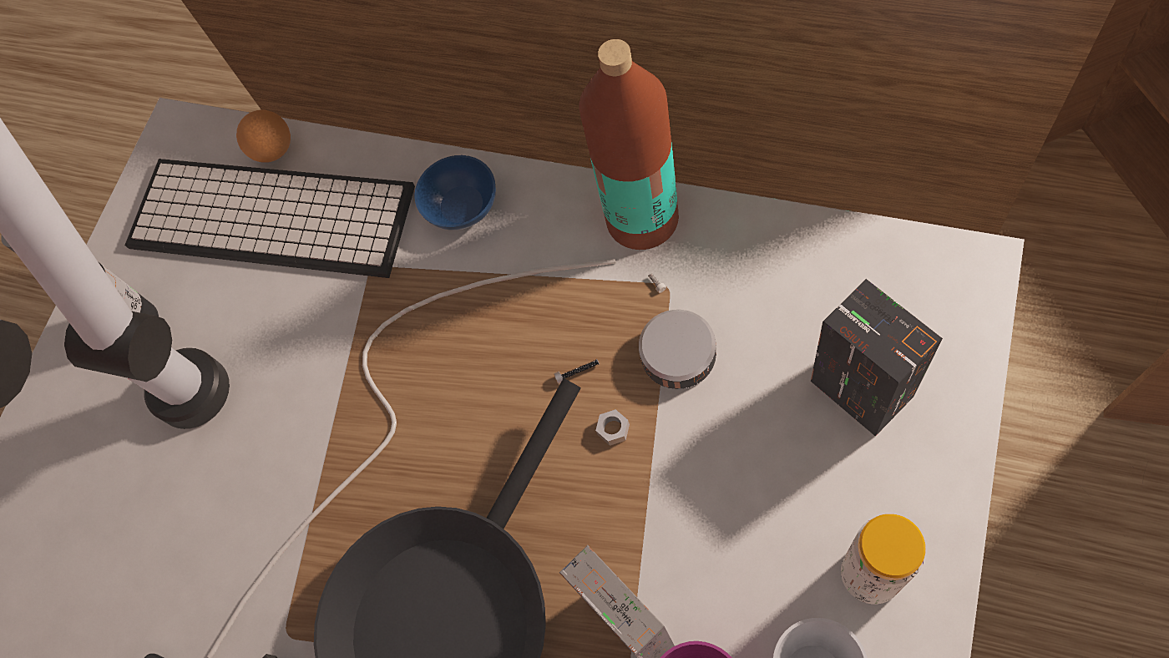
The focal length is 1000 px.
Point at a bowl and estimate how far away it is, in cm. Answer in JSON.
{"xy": [455, 192], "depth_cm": 125.7}
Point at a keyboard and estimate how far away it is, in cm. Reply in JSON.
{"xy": [272, 217], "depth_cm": 126.3}
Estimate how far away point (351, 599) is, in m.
1.062
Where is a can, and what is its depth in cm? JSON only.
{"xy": [677, 349], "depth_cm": 110.1}
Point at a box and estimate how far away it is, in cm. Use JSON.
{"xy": [872, 356], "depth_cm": 93.0}
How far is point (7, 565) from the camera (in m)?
1.147
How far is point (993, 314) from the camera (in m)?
1.104
